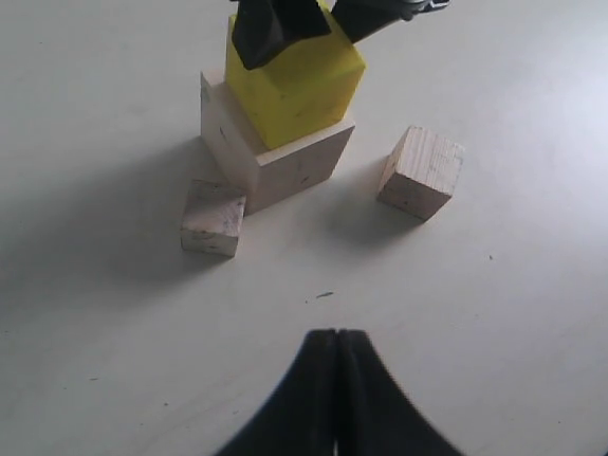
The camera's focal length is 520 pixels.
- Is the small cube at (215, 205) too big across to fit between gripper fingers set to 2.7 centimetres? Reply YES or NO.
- YES
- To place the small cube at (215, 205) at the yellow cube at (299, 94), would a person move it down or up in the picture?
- up
